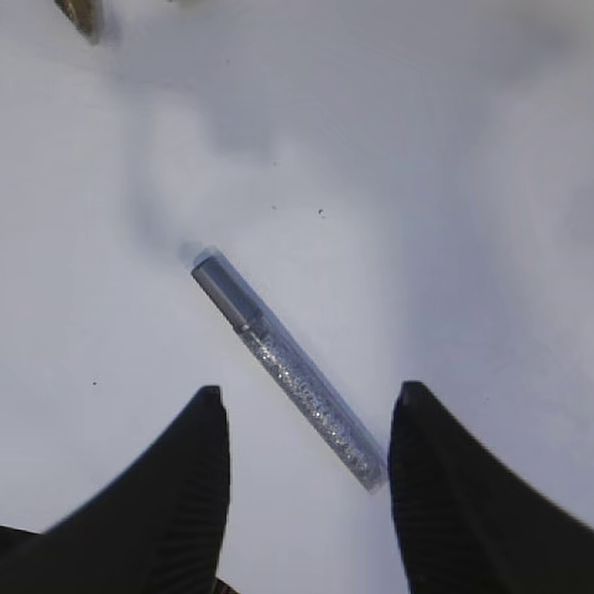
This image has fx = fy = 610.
The Euclidean distance from the gripper fingertips to the silver glitter glue stick at pixel (287, 364) is thirteen centimetres.
